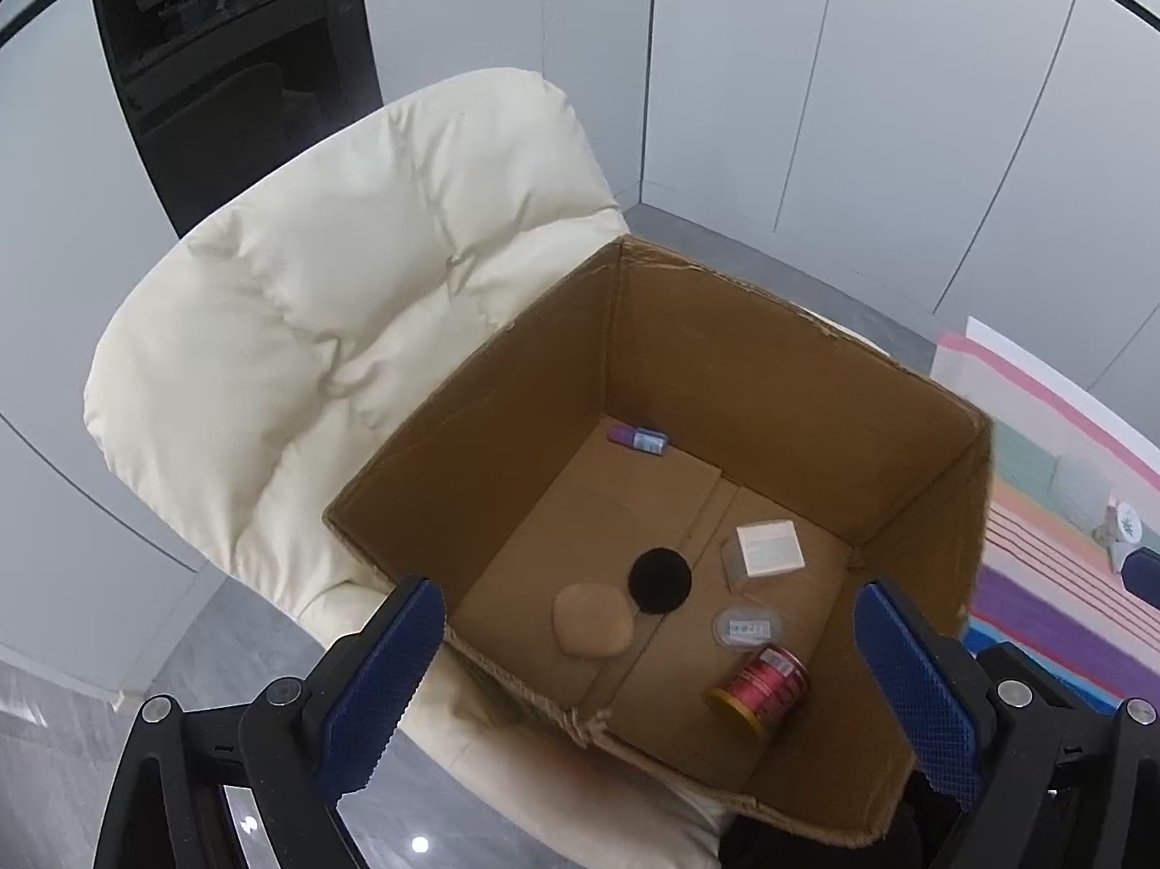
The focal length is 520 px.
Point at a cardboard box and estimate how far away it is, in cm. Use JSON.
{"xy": [502, 493], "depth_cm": 39.5}
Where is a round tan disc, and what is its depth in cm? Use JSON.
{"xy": [591, 615], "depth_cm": 39.3}
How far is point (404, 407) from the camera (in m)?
0.424
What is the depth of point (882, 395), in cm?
33.4
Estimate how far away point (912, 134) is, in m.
0.870
